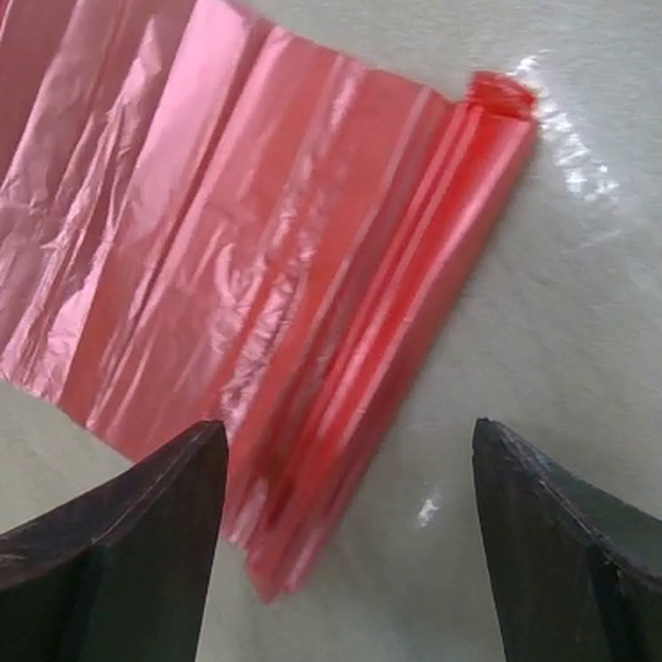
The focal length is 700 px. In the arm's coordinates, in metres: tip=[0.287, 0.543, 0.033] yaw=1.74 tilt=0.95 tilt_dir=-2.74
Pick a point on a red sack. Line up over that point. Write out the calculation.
Red sack: at (64, 174)
Going straight down, the gripper lands at: (359, 433)
Gap right in the image ≈ -0.084 m
Gap up in the image ≈ 0.068 m
Image right, in the arm's axes = (cos(yaw), sin(yaw)) = (cos(1.74), sin(1.74)) = (-0.168, 0.986)
Image up, in the arm's axes = (-sin(yaw), cos(yaw)) = (-0.986, -0.168)
Move = gap right × image right + gap up × image up = -0.084 × (-0.168, 0.986) + 0.068 × (-0.986, -0.168) = (-0.053, -0.094) m
New position = tip + move = (0.287, 0.543) + (-0.053, -0.094) = (0.234, 0.449) m
Distance to move = √((-0.053)² + (-0.094)²) = 0.108 m
Lined up already (within 0.02 m)? 0.108 ≥ 0.02, so no
